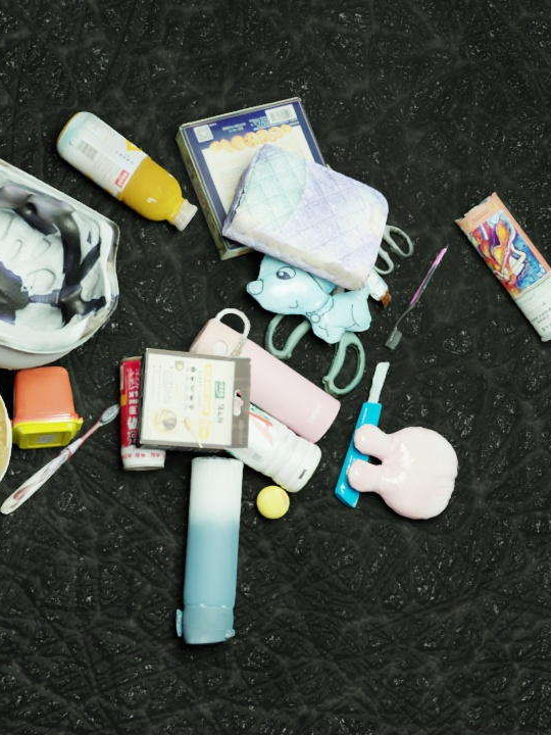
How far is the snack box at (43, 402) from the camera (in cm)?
108.8
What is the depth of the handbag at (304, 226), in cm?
118.9
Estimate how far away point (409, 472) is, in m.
1.196
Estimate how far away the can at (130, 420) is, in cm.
113.7
